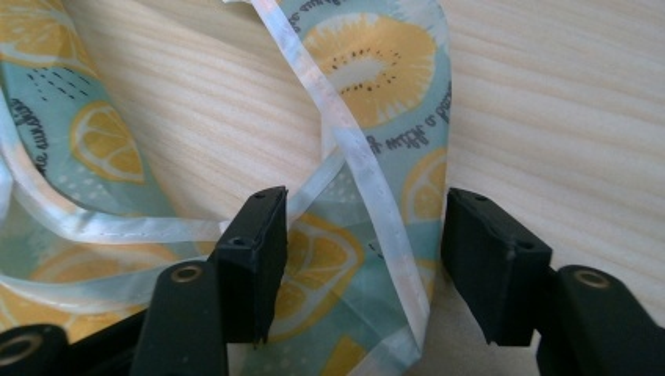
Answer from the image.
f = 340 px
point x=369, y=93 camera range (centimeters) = 9.0
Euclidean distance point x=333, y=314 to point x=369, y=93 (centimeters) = 5.6
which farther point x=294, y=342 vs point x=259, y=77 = point x=259, y=77
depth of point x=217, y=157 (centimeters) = 12.2
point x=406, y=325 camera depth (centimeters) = 7.8
